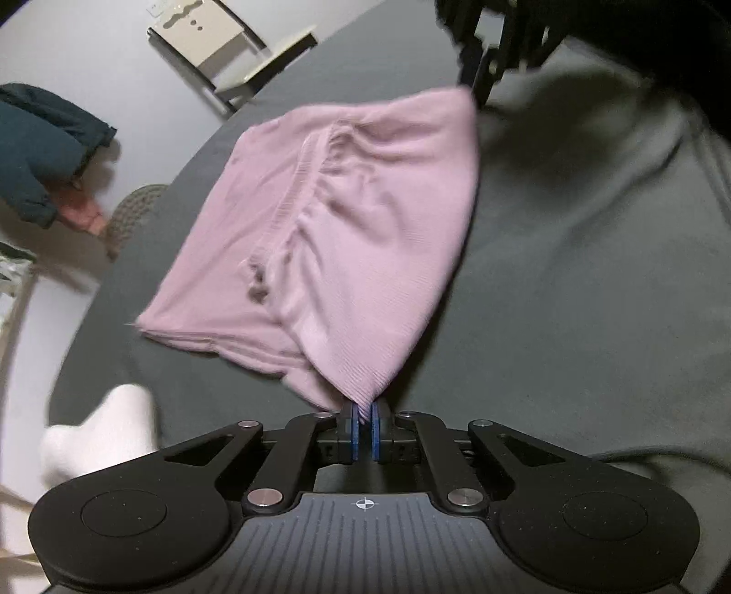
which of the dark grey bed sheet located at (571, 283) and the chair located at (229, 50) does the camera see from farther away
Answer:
the chair
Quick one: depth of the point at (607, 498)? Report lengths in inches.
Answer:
2 in
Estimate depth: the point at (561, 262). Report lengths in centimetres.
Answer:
17 cm
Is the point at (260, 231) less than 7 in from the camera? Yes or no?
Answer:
no
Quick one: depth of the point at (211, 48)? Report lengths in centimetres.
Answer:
108 cm
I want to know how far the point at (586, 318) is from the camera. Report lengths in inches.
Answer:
6 in
